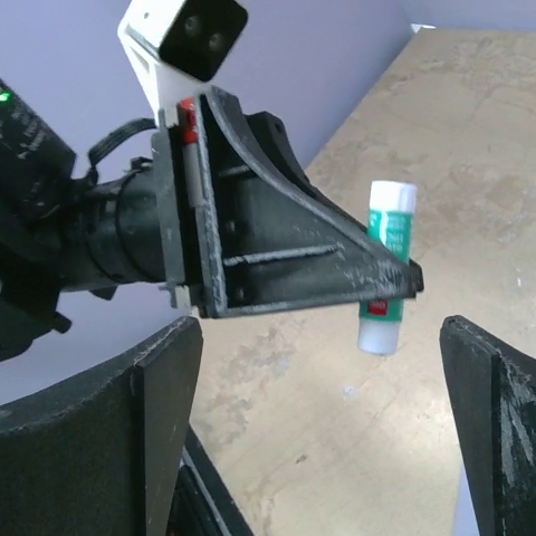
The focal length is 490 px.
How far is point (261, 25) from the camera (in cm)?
70.4
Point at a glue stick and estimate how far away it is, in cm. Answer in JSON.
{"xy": [391, 194], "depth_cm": 20.2}
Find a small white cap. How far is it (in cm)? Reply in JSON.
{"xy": [377, 340], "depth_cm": 21.1}
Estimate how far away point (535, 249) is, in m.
0.49
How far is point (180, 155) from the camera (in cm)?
21.5
